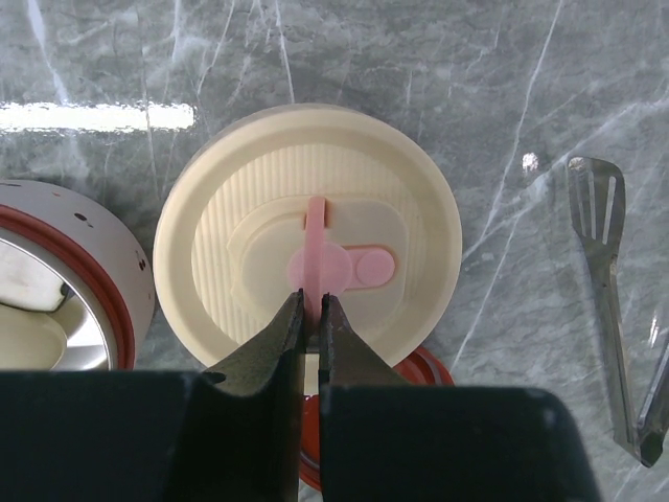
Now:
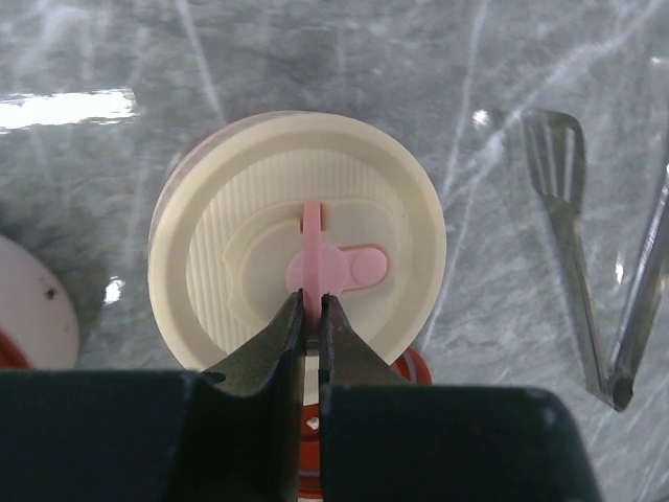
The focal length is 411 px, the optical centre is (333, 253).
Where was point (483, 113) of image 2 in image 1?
[531, 155]
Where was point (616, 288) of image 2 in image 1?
[651, 338]
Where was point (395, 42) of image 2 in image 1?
[457, 85]
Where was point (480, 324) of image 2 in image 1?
[509, 353]
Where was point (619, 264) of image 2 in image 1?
[656, 314]
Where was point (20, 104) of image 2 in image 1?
[141, 108]
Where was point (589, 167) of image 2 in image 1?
[631, 216]
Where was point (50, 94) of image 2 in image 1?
[167, 103]
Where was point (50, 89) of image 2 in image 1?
[168, 99]
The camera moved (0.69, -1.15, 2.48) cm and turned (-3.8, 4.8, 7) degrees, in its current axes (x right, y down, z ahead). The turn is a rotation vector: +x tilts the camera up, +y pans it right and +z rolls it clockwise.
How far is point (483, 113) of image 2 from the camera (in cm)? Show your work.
Same point in image 1: (531, 155)
Lens distortion: small
Without the rotation = (531, 155) rotated by (3.8, -4.8, -7) degrees = (479, 109)
Disparity in x = 479 - 483 = -4 px, too small to triangulate
Depth by eye: about 23.1 cm
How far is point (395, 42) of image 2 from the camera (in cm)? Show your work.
Same point in image 1: (457, 85)
Lens distortion: small
Without the rotation = (457, 85) rotated by (3.8, -4.8, -7) degrees = (400, 44)
Disparity in x = 400 - 395 = 5 px, too small to triangulate
Depth by eye: about 20.2 cm
